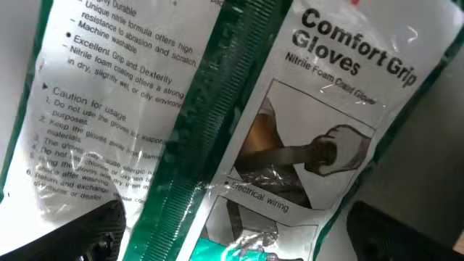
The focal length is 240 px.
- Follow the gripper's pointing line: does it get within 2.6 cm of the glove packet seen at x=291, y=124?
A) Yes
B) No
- B)
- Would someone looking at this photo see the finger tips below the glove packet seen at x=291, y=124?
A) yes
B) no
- A)
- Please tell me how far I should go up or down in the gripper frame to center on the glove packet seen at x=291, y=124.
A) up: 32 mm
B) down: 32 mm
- A)
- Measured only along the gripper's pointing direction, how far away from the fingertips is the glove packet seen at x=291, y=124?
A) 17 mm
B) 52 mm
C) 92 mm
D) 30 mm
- A)
